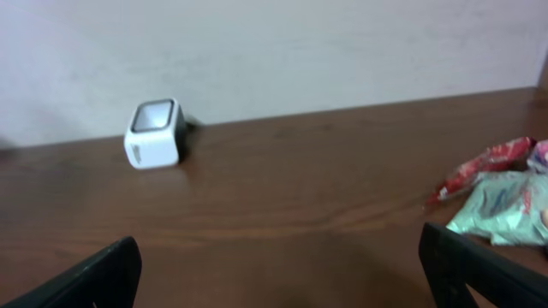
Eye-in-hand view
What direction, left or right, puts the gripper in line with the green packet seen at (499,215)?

Right.

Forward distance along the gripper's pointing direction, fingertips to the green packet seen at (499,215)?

5.7 inches.

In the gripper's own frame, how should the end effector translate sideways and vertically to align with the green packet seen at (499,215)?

Right 8.6 inches, then down 3.7 inches.

